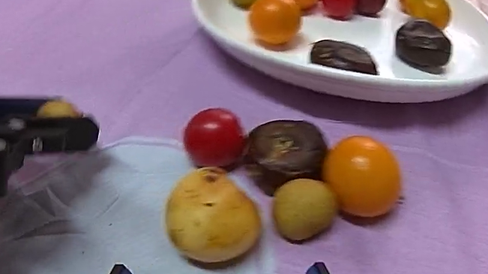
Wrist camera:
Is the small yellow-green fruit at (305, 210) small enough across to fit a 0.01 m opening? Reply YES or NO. NO
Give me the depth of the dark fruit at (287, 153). Around 0.169 m
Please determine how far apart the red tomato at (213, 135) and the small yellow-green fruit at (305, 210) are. Around 0.058 m
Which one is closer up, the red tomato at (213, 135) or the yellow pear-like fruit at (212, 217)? The yellow pear-like fruit
